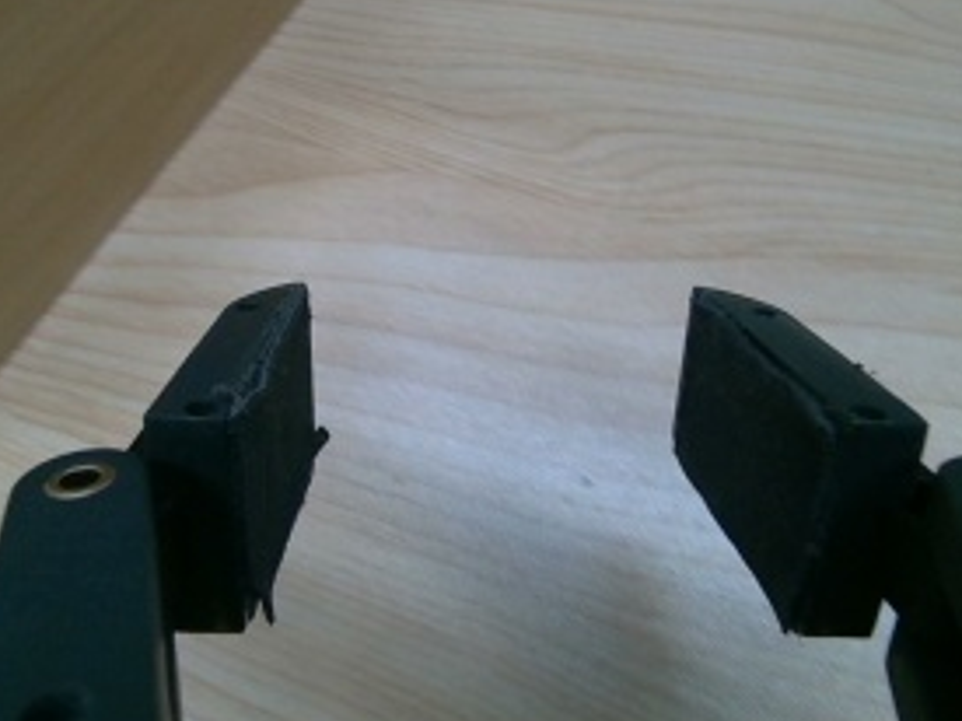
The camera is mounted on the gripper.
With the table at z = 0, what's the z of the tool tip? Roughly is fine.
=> 3 centimeters
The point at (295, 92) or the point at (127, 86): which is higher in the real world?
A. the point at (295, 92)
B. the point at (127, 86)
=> B.
